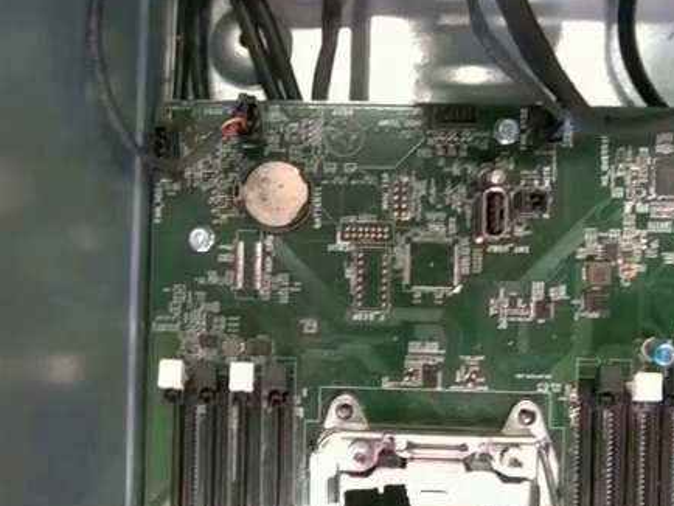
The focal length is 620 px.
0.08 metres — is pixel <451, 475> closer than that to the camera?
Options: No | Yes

No

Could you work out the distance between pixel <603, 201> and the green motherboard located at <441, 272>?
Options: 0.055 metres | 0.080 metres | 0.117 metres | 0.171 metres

0.055 metres

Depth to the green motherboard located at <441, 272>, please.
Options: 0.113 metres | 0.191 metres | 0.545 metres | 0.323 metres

0.191 metres

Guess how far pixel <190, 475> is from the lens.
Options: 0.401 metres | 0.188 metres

0.188 metres

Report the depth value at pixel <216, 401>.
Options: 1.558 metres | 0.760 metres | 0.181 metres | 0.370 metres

0.181 metres

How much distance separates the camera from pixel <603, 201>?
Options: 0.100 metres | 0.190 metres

0.190 metres

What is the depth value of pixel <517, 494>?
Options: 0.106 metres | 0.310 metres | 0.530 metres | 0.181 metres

0.181 metres

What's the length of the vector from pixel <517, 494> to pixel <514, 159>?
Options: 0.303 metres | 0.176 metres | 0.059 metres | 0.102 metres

0.102 metres

